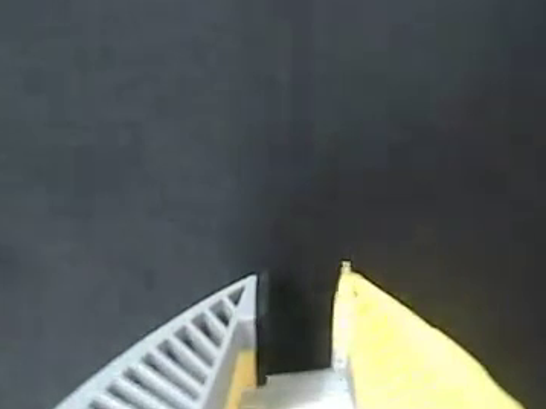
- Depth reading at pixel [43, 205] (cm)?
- 12.0 centimeters.
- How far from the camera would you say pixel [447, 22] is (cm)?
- 10.3 centimeters.
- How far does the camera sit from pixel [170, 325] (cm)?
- 10.6 centimeters.
